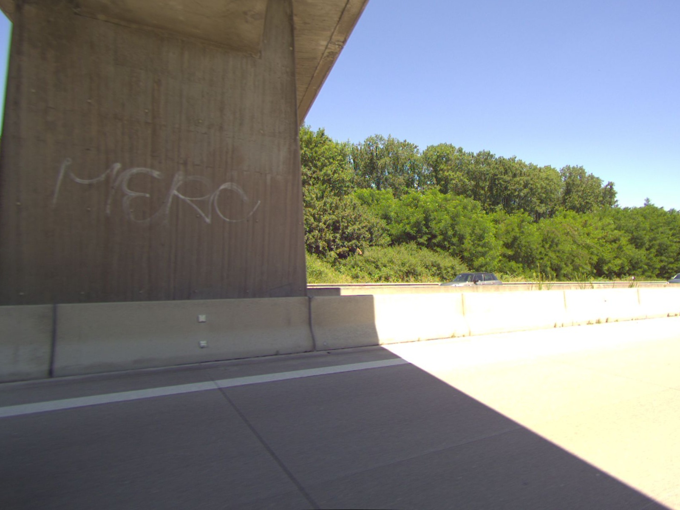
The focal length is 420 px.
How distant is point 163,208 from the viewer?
6774 mm

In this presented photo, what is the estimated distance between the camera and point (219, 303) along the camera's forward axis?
6.38m

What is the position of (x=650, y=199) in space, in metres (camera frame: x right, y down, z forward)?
(52.13, -8.88, 68.68)

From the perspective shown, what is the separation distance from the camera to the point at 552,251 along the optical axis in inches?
1794

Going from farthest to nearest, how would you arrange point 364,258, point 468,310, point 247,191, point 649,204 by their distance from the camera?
point 649,204 → point 364,258 → point 468,310 → point 247,191

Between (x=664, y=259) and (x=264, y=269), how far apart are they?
2685 inches

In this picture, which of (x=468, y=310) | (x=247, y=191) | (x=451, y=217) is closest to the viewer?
(x=247, y=191)

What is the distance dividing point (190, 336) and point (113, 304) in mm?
1085

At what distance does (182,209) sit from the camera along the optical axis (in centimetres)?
692

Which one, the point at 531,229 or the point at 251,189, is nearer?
the point at 251,189

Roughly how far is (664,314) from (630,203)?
69321 mm

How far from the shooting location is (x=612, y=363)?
6.10m

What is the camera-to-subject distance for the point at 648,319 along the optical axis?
10.7 meters

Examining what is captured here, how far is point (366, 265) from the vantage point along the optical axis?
1368 inches

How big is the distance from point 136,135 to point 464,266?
34.6 metres

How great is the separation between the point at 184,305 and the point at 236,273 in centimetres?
144

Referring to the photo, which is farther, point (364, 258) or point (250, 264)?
point (364, 258)

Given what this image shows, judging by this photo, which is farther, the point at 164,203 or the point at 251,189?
the point at 251,189

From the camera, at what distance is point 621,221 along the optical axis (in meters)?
55.3

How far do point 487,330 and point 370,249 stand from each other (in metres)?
27.8

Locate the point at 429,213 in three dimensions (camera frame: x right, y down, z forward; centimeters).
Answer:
(954, -433, 4460)

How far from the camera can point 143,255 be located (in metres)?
6.74

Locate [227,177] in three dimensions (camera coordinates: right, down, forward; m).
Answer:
(-1.93, -1.28, 7.23)
